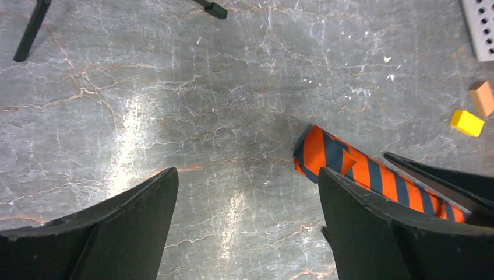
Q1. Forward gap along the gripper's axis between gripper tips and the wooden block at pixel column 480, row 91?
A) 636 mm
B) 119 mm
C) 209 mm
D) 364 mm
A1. C) 209 mm

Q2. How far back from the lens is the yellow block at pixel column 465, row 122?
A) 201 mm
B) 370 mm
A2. B) 370 mm

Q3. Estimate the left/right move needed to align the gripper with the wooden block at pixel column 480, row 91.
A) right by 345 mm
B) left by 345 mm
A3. A) right by 345 mm

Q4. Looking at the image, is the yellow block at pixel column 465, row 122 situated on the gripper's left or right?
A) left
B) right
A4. B) right

